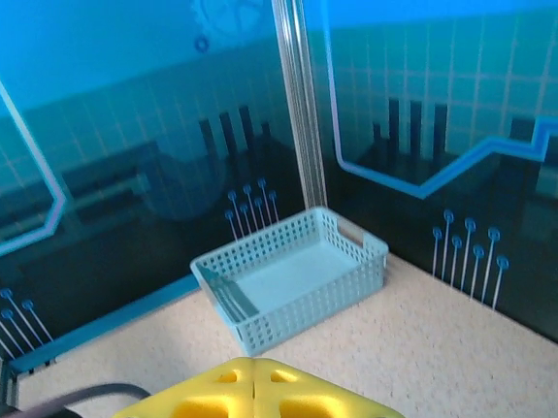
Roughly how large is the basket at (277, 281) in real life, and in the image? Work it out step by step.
Actual size ≈ 29.4 cm
Edge pixels: (217, 311), (367, 232)
Size in the image = sqrt((367 - 217)^2 + (311 - 232)^2) = 170 px
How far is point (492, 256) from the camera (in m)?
0.54
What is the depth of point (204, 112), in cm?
71.6
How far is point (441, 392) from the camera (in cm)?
48.3
